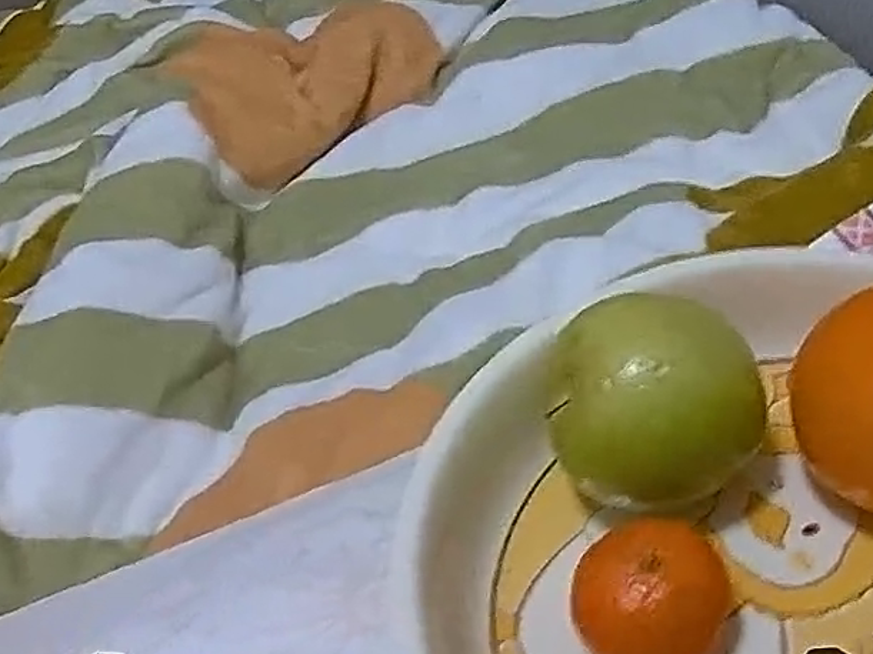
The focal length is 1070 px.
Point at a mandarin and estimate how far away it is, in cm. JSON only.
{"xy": [650, 599], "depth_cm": 22.5}
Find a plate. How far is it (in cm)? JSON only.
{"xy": [466, 513], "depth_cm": 26.0}
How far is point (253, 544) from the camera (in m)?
0.301
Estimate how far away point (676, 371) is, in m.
0.245
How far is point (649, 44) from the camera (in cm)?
77.8
